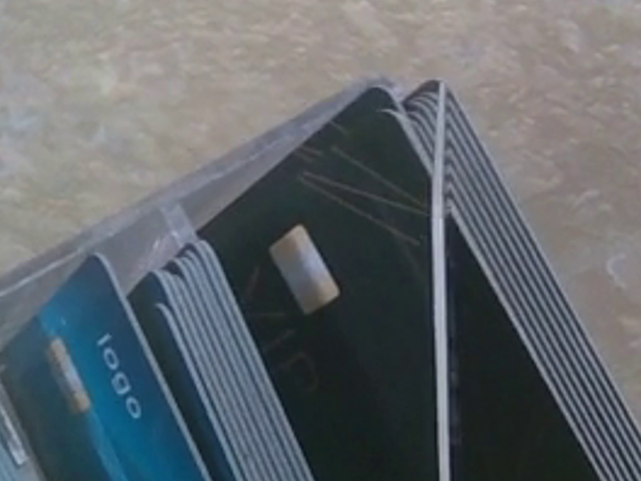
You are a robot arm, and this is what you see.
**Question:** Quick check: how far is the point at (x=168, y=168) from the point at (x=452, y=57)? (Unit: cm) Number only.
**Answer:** 6.1

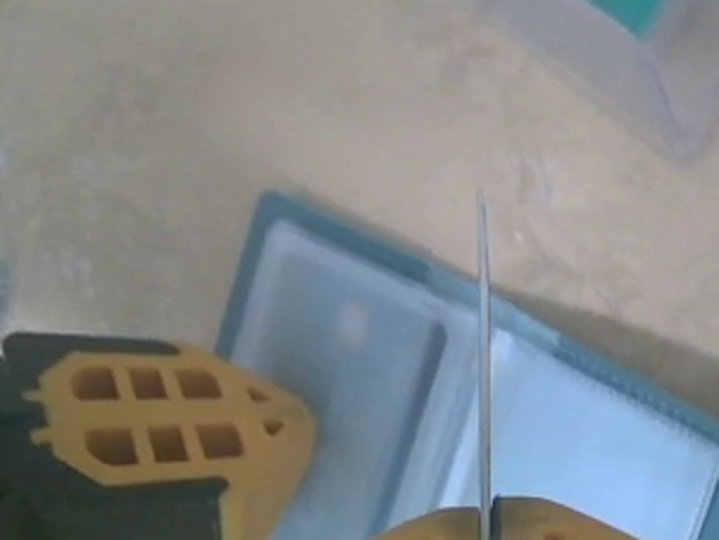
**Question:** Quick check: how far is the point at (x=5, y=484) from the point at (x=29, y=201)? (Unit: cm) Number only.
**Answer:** 17.5

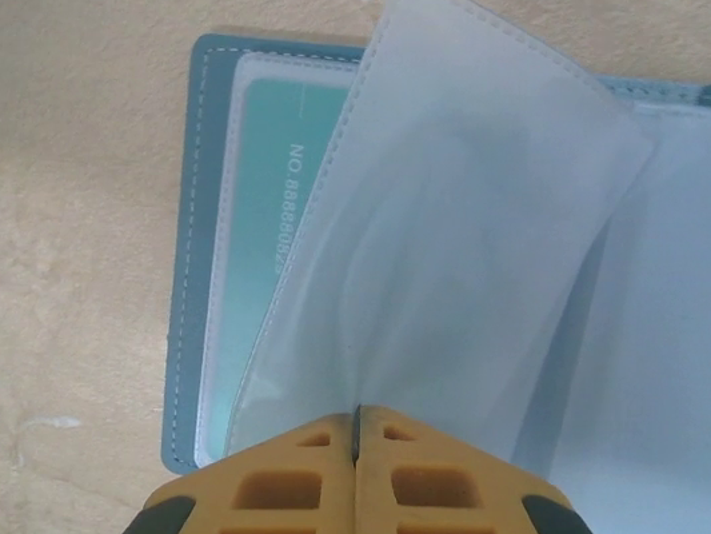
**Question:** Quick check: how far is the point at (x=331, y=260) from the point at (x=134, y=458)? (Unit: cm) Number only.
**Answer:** 8.3

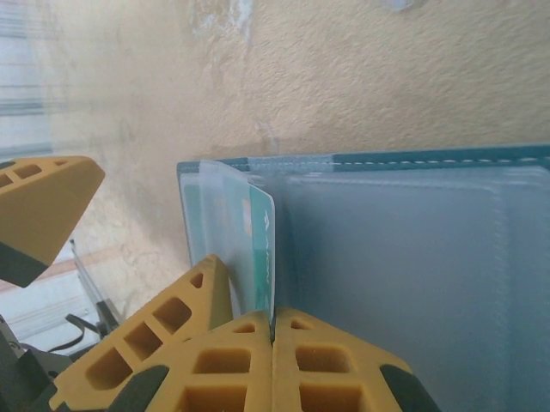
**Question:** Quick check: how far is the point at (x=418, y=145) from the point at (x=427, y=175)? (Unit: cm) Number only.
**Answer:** 0.7

